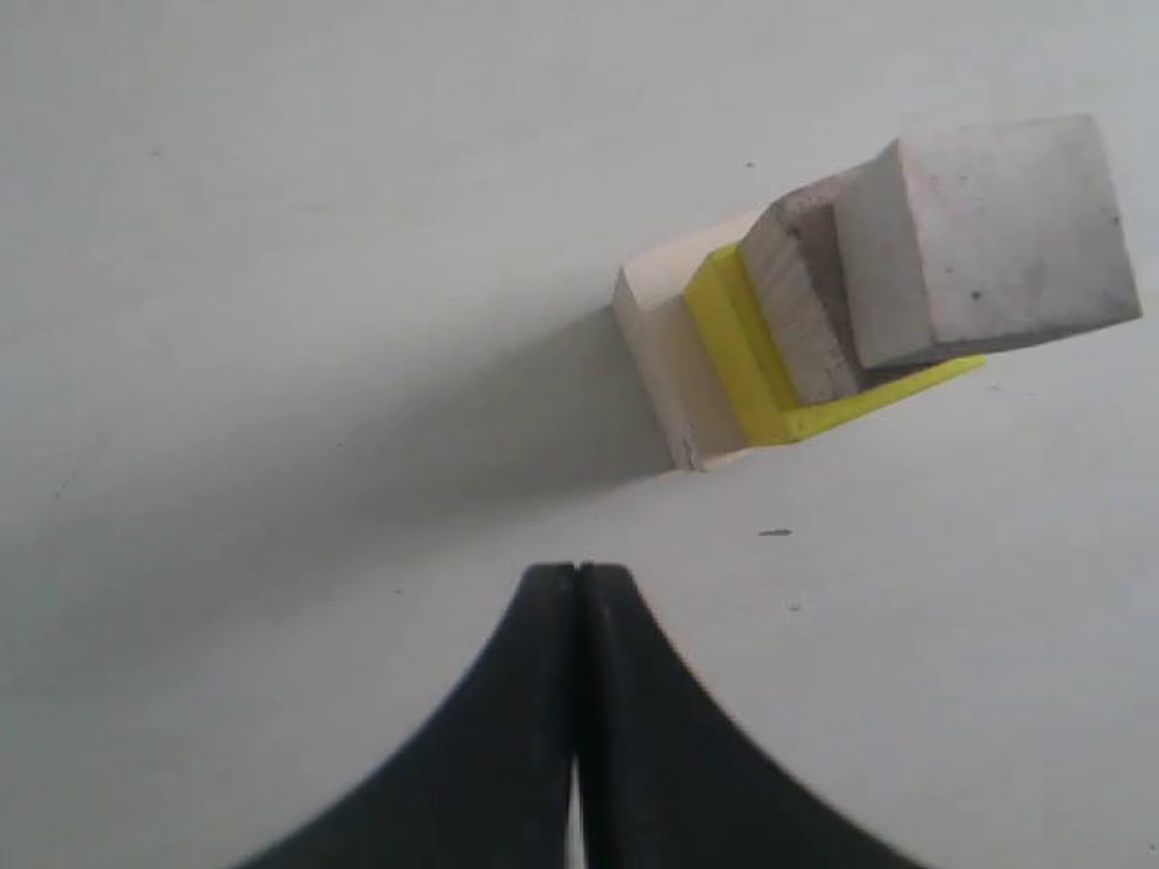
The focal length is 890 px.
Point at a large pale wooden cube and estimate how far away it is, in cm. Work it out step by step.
Position in the image: (980, 234)
Opposite edges: (964, 129), (1001, 348)
Span in pixels = √((1001 - 964)² + (348 - 129)²) = 222 px
Physical span ≈ 4.1 cm
Depth = focal length · physical span / span in pixels = 890 · 4.1 / 222 = 16.4 cm
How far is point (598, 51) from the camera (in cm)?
40.1
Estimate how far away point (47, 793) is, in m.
0.375
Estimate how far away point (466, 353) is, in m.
0.389
